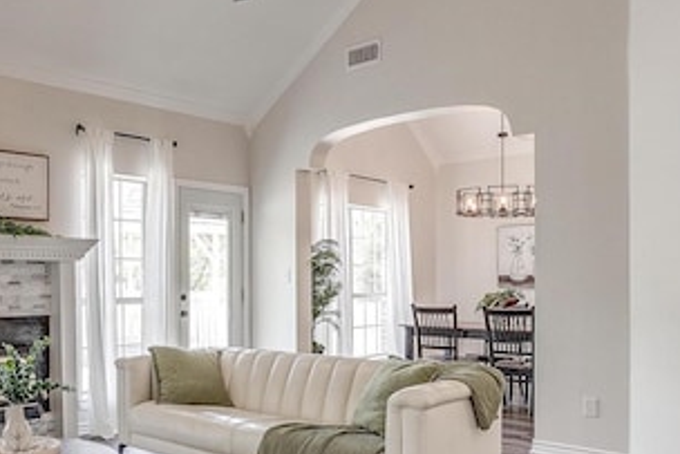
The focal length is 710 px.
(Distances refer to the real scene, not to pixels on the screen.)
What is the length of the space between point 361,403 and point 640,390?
2.07 m

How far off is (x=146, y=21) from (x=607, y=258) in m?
3.85

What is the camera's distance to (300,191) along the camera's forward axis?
702 centimetres

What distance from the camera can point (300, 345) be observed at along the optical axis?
22.3ft

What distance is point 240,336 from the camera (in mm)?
7116

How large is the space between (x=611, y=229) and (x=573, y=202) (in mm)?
310

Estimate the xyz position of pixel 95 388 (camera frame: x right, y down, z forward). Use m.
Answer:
(-2.01, 1.32, 5.50)

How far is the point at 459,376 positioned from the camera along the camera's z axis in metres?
3.76

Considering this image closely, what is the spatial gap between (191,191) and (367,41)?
2088mm

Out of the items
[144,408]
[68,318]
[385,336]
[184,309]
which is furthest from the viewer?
[385,336]

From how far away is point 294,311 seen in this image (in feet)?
22.4

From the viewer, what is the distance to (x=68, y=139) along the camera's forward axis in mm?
5704

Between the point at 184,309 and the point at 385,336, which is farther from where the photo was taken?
the point at 385,336

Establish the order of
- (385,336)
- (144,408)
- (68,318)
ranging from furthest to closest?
(385,336)
(68,318)
(144,408)

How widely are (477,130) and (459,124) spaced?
0.77ft

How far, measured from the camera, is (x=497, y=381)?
3.91m

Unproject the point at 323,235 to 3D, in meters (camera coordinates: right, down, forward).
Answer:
(-0.22, 0.11, 8.19)

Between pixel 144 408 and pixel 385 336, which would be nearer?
pixel 144 408

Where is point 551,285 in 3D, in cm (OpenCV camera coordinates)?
(145, 43, 534)

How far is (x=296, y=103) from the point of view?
703cm

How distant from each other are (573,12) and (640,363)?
2.40 metres

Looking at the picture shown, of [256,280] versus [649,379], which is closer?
[649,379]

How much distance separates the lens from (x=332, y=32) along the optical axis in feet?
21.9
